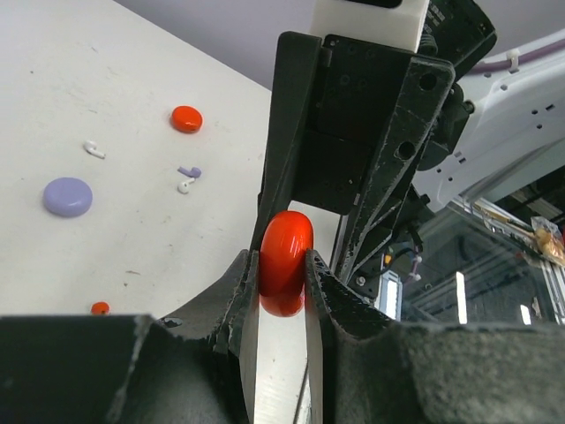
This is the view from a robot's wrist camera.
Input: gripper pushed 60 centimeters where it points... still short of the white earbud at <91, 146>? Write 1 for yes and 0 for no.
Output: 0
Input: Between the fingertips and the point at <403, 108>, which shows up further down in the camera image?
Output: In the camera image, the fingertips appear further down.
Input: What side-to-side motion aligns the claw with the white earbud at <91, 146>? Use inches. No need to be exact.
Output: About 10 inches to the left, I think.
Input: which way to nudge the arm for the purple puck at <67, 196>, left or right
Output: Left, that's it.
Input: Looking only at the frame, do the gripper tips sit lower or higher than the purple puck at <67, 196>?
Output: The gripper tips are lower in the frame.
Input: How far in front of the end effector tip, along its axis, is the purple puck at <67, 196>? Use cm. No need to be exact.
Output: 18 centimeters or so.
